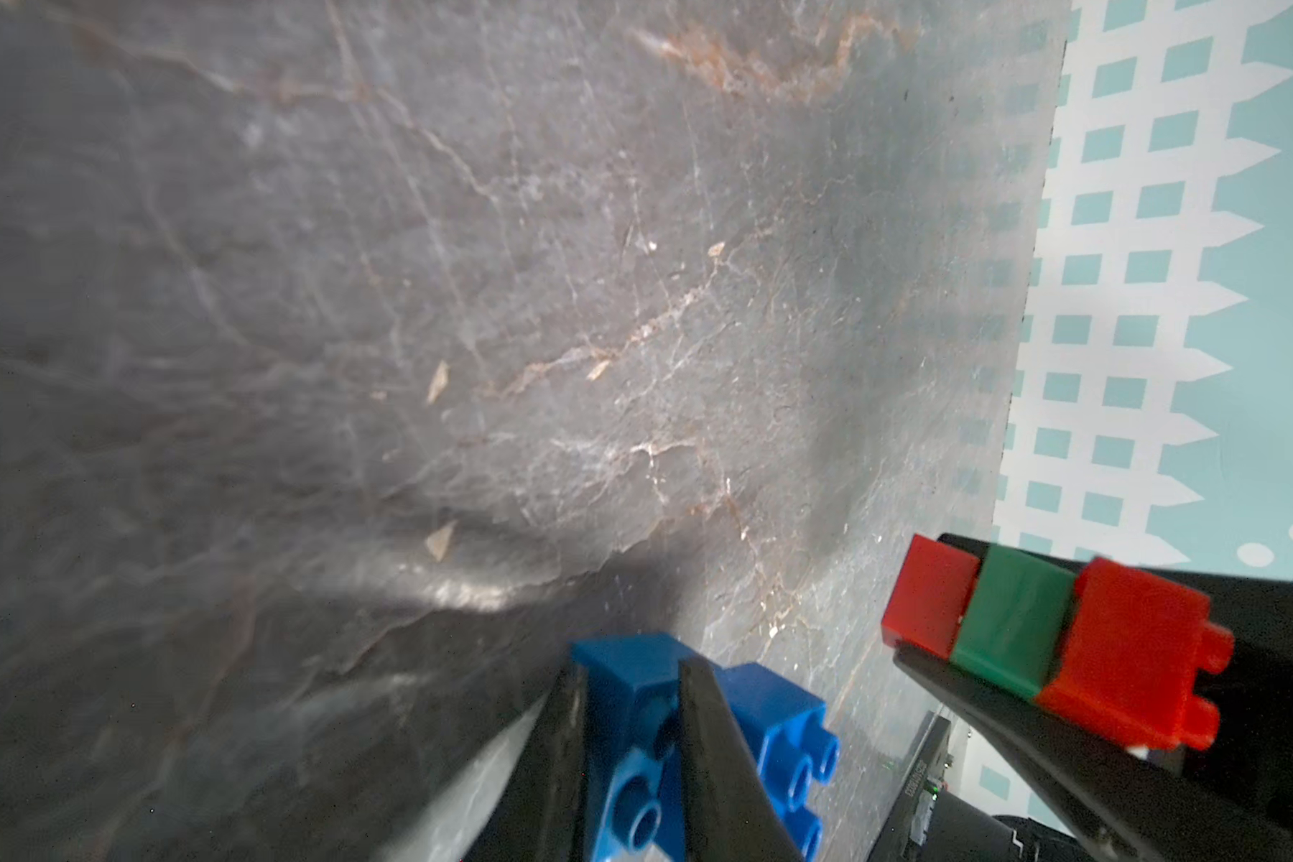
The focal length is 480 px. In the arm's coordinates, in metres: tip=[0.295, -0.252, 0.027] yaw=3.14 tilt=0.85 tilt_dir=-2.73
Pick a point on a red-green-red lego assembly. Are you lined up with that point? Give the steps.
Red-green-red lego assembly: pixel (1123, 654)
Going straight down, the gripper lands at: (628, 690)
Gap right in the image ~ 0.096 m
Gap up in the image ~ -0.006 m, after correcting for the viewing angle (in raw pixels, the point is above the landing spot)
Image right, in the arm's axes = (cos(yaw), sin(yaw)) = (cos(3.14), sin(3.14)) = (-1.000, 0.002)
Image up, in the arm's axes = (-sin(yaw), cos(yaw)) = (-0.002, -1.000)
Move = gap right * image right + gap up * image up = 0.096 * (-1.000, 0.002) + (-0.006) * (-0.002, -1.000) = (-0.096, 0.006) m
Target = tip + move = (0.295, -0.252) + (-0.096, 0.006) = (0.199, -0.246) m
Length of the move = sqrt((-0.096)**2 + 0.006**2) = 0.096 m
Lined up (within 0.02 m)? 0.096 >= 0.02, so no
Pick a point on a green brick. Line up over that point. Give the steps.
Green brick: pixel (1013, 620)
Going straight down, the gripper lands at: (628, 690)
Gap right in the image ~ 0.100 m
Gap up in the image ~ -0.008 m, after correcting for the viewing angle (in raw pixels, the point is above the landing spot)
Image right, in the arm's axes = (cos(yaw), sin(yaw)) = (cos(3.14), sin(3.14)) = (-1.000, 0.002)
Image up, in the arm's axes = (-sin(yaw), cos(yaw)) = (-0.002, -1.000)
Move = gap right * image right + gap up * image up = 0.100 * (-1.000, 0.002) + (-0.008) * (-0.002, -1.000) = (-0.100, 0.008) m
Target = tip + move = (0.295, -0.252) + (-0.100, 0.008) = (0.195, -0.244) m
Length of the move = sqrt((-0.100)**2 + 0.008**2) = 0.100 m
Lined up to begin with (within 0.02 m)? 0.100 >= 0.02, so no
